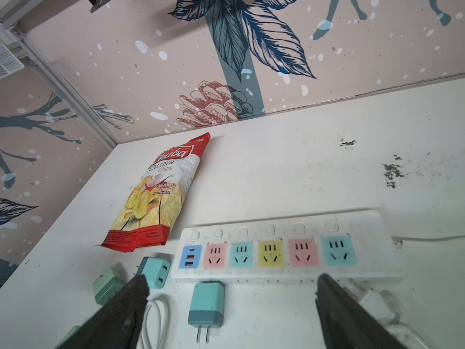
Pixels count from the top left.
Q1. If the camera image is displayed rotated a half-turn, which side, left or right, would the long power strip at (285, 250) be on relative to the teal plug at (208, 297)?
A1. left

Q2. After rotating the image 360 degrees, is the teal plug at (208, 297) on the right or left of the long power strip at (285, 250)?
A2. left

